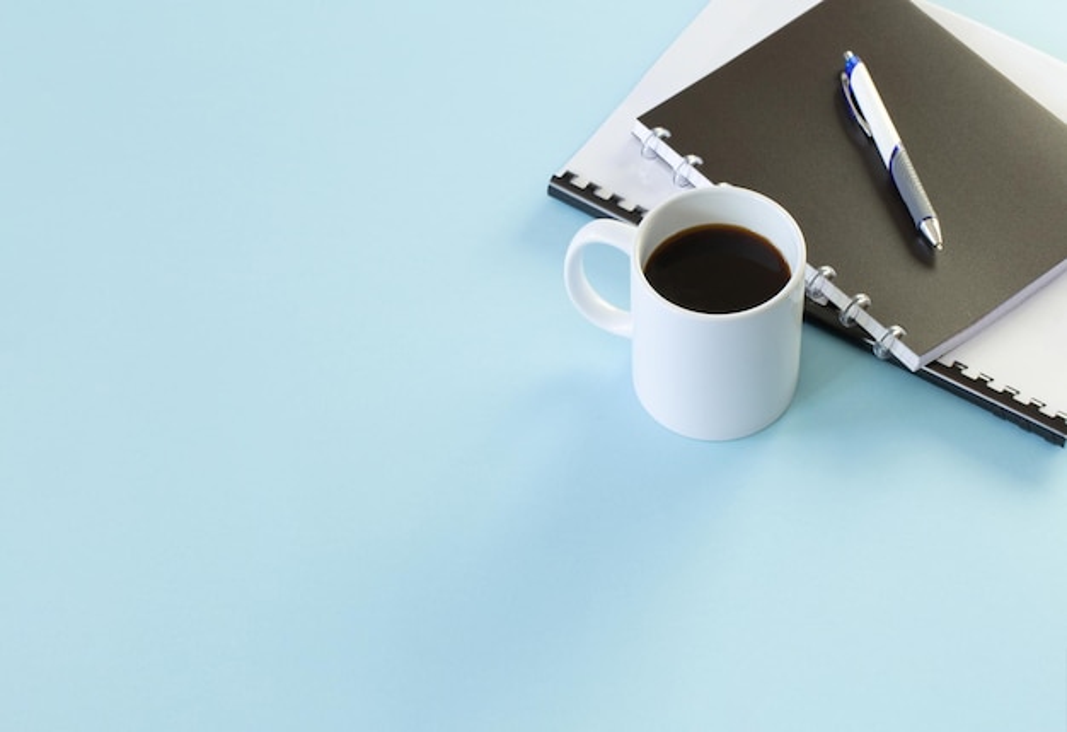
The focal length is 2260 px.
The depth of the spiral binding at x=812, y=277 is 1.115 m.
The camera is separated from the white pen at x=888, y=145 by 1.149 m.
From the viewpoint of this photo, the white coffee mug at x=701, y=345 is 1.042 m away.
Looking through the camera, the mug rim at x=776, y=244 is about 1.076 m away.
